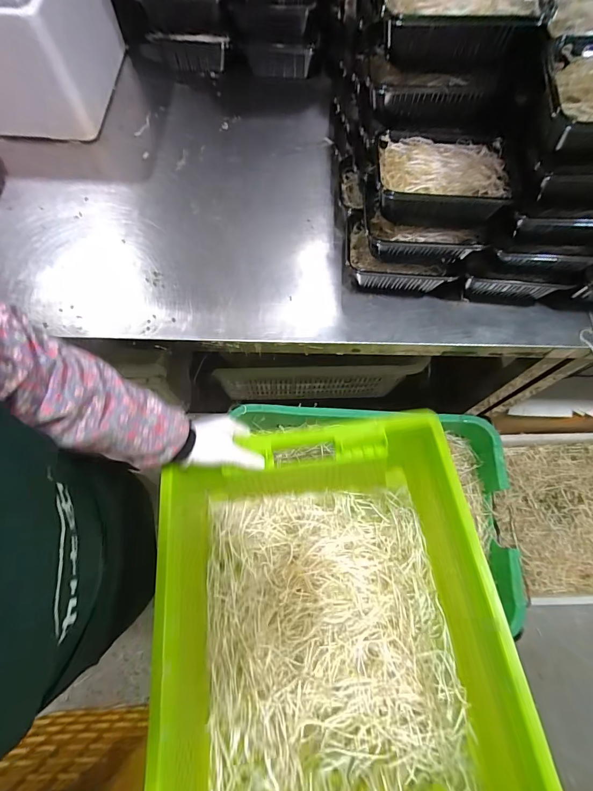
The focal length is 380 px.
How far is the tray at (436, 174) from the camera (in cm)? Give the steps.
Edges: (377, 177), (510, 184)
Physical size ~ 18.5 cm
Apparent size = sqrt((510 - 377)**2 + (184 - 177)**2) = 133 px
Distance from the camera = focal length * physical size / apparent size = 380 * 18.5 / 133 = 52.9 cm
